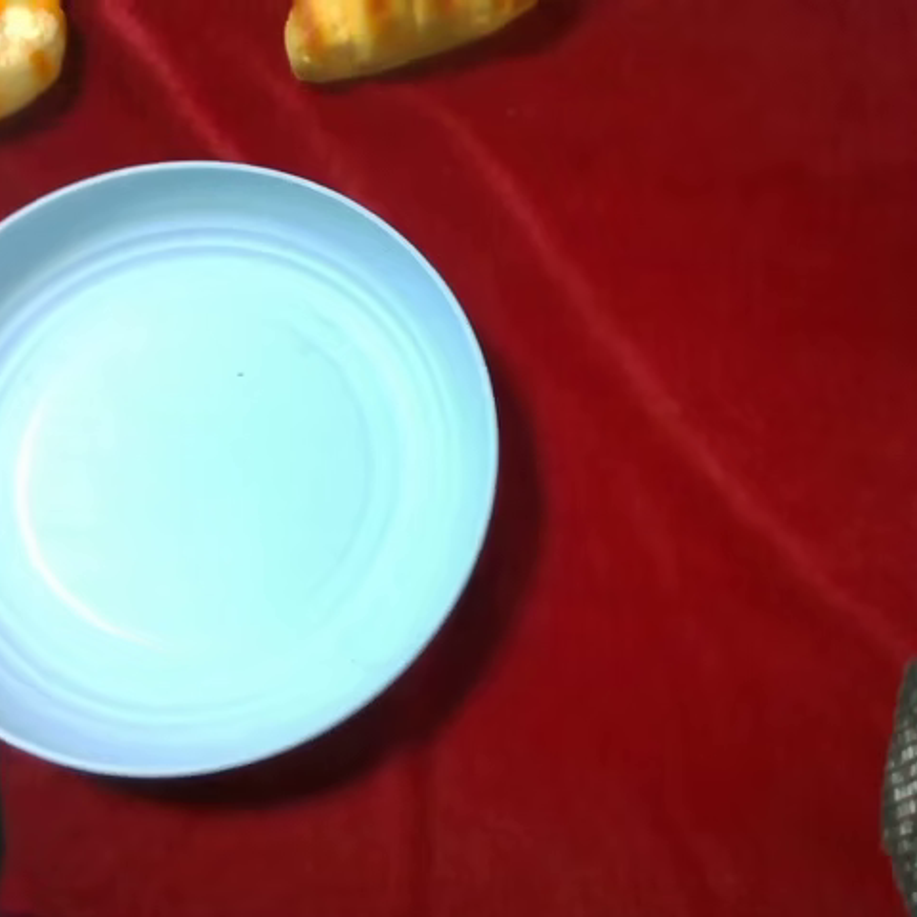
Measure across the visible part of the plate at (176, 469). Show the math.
Real span ≈ 22.5 cm
Opposite edges: (176, 163), (176, 776)
Apparent span = 776 − 163 = 613 px
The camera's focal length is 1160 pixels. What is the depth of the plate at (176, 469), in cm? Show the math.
Distance = focal length × real span ÷ apparent span = 1160 × 22.5 ÷ 613 = 42.6 cm
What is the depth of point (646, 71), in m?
0.483
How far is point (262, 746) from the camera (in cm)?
37.7
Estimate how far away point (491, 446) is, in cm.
40.1
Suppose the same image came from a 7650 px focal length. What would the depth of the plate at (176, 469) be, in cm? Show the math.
Distance = focal length × real span ÷ apparent span = 7650 × 22.5 ÷ 613 = 280.8 cm
